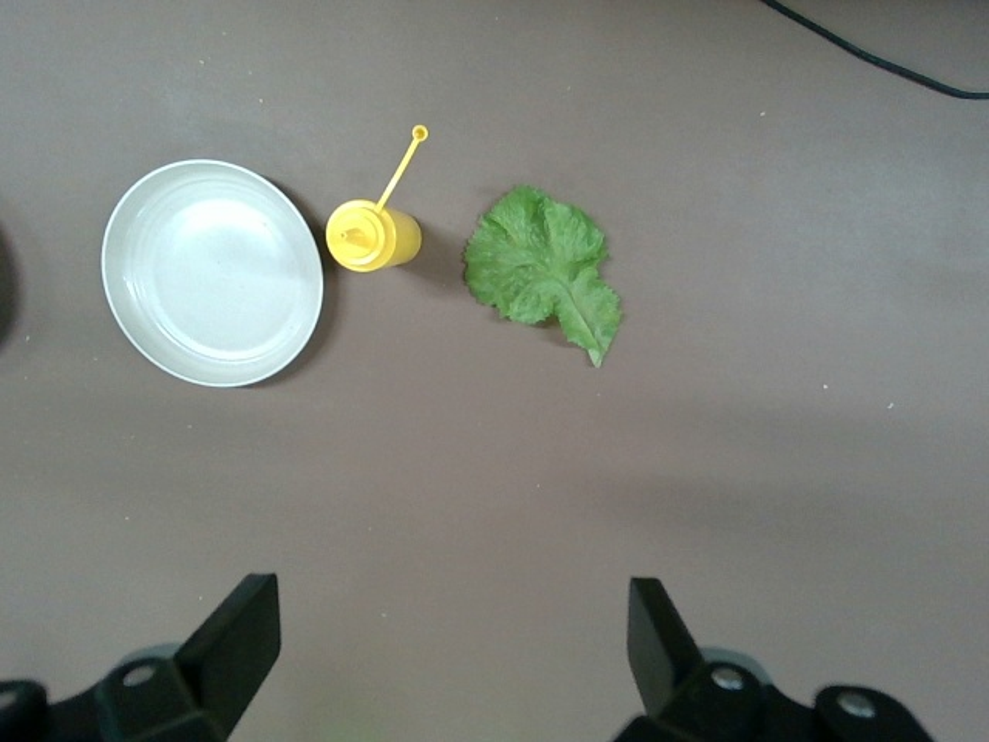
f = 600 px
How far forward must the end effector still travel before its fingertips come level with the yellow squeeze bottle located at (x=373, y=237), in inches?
9.5 in.
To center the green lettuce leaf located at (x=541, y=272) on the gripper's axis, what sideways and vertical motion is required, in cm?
5.2 cm to the right, 10.5 cm up.
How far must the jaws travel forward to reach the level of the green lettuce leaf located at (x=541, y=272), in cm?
37.4 cm.
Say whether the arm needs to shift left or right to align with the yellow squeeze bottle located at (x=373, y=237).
Left.
